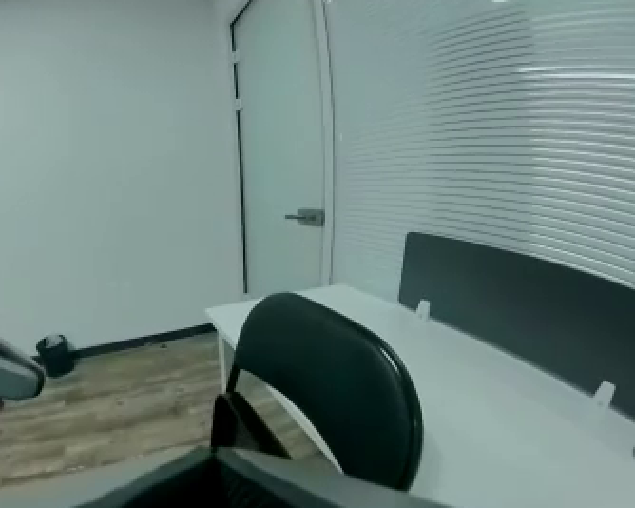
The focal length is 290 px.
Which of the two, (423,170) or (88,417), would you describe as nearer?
(423,170)

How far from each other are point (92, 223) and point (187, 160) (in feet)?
2.603

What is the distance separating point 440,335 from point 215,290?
5.725 feet

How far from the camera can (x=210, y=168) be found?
6.474 feet

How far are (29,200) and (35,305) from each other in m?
0.731

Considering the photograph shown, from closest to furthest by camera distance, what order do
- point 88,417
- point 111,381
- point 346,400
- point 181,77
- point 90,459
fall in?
point 346,400, point 90,459, point 88,417, point 111,381, point 181,77

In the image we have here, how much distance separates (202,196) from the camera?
196.5cm

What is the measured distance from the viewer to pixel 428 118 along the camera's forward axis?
2.866ft

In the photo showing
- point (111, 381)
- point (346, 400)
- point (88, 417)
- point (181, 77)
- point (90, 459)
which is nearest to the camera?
point (346, 400)

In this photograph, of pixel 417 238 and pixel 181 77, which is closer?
pixel 417 238

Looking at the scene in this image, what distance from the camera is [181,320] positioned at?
6.535 ft

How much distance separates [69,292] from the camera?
4.751 feet

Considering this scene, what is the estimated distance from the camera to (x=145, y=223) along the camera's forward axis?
5.712ft

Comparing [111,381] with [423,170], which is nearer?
[423,170]

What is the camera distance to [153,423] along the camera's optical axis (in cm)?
113.5

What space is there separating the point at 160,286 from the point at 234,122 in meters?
1.275

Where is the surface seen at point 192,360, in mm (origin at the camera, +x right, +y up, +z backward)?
(-838, -738, -1769)

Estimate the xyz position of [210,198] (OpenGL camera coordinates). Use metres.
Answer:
(-0.753, 0.421, -2.003)

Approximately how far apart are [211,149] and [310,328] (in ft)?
6.233

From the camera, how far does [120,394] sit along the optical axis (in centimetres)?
128.3

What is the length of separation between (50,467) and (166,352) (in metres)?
1.154

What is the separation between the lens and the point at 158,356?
1.748m

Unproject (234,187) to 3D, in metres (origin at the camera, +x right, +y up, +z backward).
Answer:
(-0.557, 0.482, -1.984)
